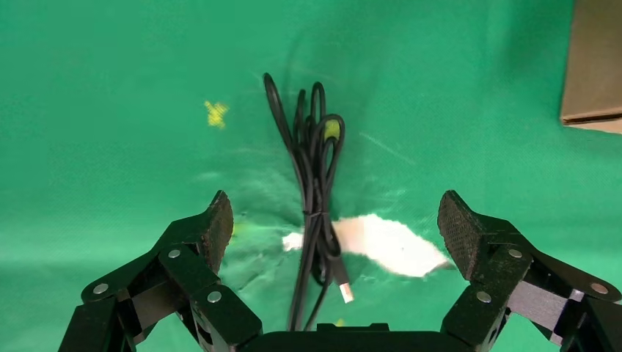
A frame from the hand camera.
the point at <587, 90> z-depth - 7.1 inches
camera-to-point at <188, 133> distance - 7.0 inches
camera depth of the point at <489, 108> - 7.6 inches
the point at <399, 25> depth - 7.3 inches
